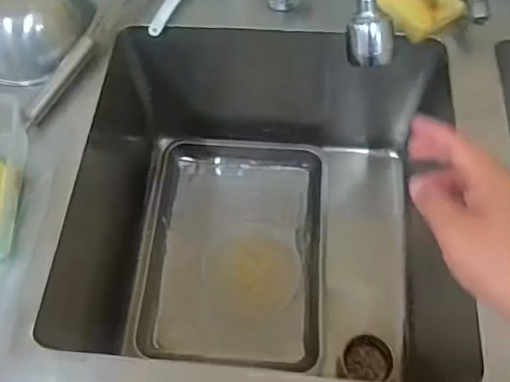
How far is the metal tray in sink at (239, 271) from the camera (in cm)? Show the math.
Opposite edges: (227, 144), (227, 364)
True span ≈ 36.7 cm
Span in pixels = 364 − 144 = 220 px
Focal length ≈ 540 px
Distance from the camera = focal length × true span ÷ span in pixels = 540 × 36.7 ÷ 220 = 90.1 cm
